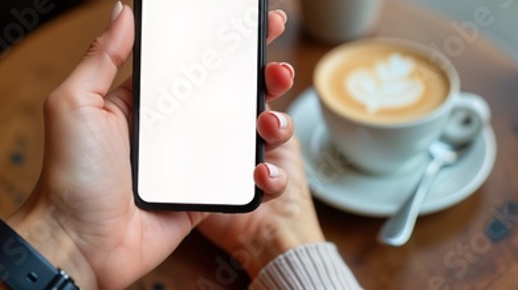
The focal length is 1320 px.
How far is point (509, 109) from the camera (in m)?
0.992
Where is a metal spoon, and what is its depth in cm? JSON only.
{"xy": [440, 159], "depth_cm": 93.6}
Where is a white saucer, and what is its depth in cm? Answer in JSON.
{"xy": [380, 187], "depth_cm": 93.2}
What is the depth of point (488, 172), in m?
0.928
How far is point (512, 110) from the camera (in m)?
0.991
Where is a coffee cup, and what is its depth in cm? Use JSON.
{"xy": [388, 101], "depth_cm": 93.1}
